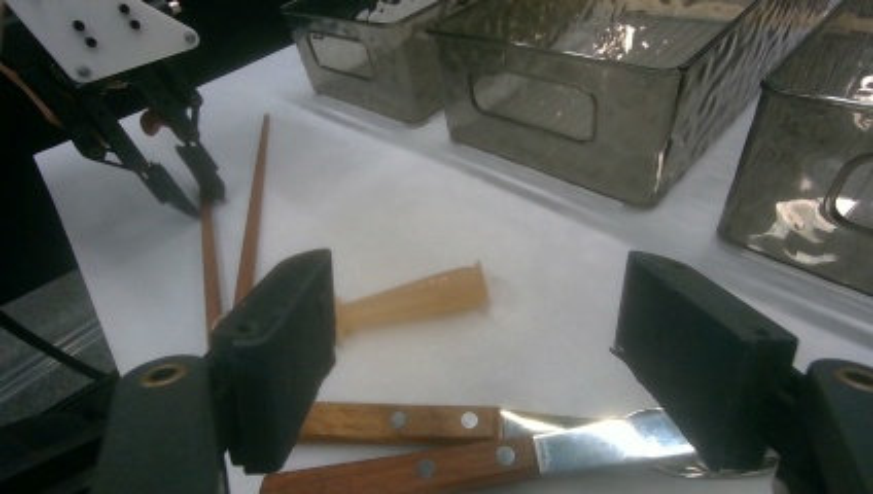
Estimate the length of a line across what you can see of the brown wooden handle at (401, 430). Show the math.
Real size ≈ 1.3 cm
Opposite edges: (401, 444), (402, 407)
Apparent size = √((402 - 401)² + (444 - 407)²) = 37 px
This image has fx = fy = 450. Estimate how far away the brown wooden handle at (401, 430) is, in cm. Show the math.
Distance from the camera = focal length × real size / apparent size = 450 × 1.3 / 37 = 15.8 cm
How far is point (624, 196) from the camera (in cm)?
23.6
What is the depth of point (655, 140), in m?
0.21
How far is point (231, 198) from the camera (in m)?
0.32
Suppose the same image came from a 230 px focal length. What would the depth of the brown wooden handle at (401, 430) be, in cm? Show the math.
Distance from the camera = focal length × real size / apparent size = 230 × 1.3 / 37 = 8.1 cm
